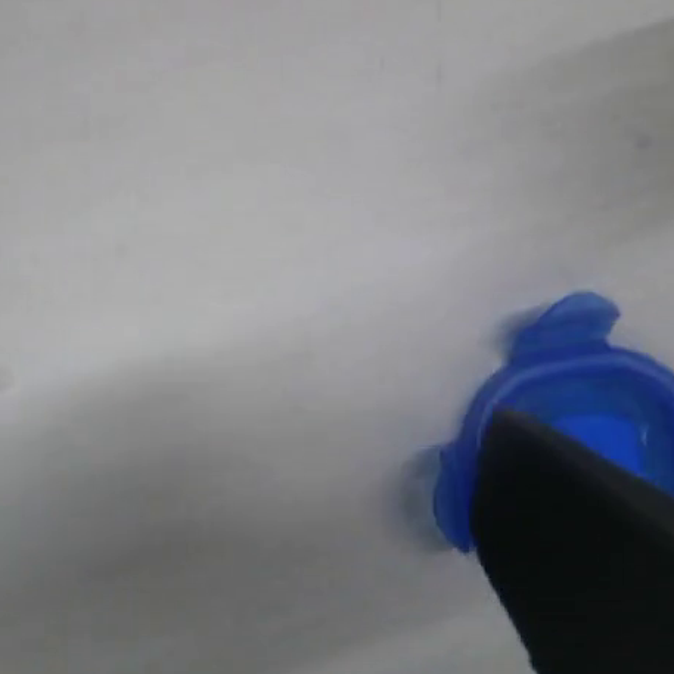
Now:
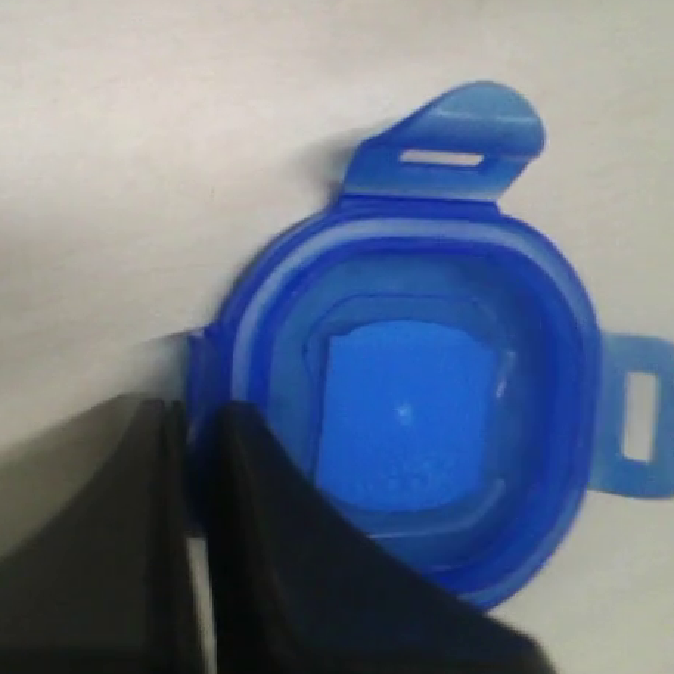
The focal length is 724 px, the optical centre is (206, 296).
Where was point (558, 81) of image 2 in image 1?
[655, 281]
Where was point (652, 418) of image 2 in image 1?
out of view
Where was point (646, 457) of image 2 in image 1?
out of view
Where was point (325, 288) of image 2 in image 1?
[519, 409]
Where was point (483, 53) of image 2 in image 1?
[602, 271]
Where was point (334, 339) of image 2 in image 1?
hidden
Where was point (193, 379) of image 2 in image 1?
[449, 460]
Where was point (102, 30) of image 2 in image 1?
[387, 285]
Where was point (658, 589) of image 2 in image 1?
out of view
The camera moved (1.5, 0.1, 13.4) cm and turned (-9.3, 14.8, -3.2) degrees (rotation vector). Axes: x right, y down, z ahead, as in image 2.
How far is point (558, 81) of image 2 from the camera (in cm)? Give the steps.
Same point in image 1: (655, 281)
Lens distortion: small
Without the rotation = (655, 281) rotated by (9.3, -14.8, 3.2) degrees = (434, 188)
Shift in x = 434 - 558 = -124 px
Pixels from centre = 434 - 206 = 228 px
Depth = (focal length * move right - pixels from centre * move ahead) / shift = (724 * 1.5 - 228 * 13.4) / (-124) = (1086 - 3055.2) / (-124) = -1969.2 / (-124) = 15.9 cm
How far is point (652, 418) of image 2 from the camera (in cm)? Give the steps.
Same point in image 1: out of view, so can't triangulate
Depth ~ 16.3 cm
